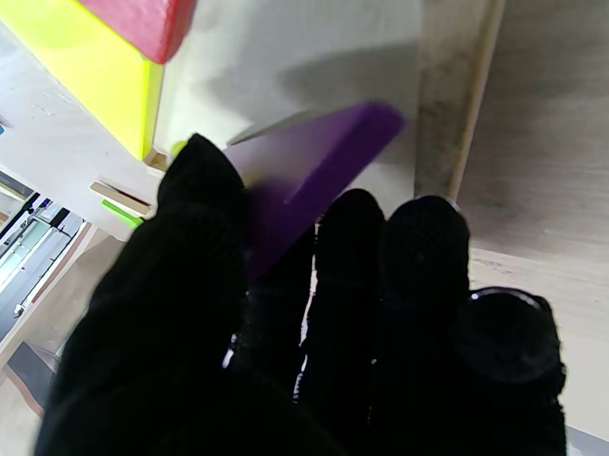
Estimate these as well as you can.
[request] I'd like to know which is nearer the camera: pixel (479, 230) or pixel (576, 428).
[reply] pixel (479, 230)
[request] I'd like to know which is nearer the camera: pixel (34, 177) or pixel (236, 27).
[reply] pixel (236, 27)
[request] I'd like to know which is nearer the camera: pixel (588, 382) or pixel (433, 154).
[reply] pixel (433, 154)
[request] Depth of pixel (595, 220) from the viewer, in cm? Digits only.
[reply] 8.3
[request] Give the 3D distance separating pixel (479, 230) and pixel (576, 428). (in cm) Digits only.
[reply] 29.7
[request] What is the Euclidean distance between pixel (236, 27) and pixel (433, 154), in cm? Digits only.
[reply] 5.7
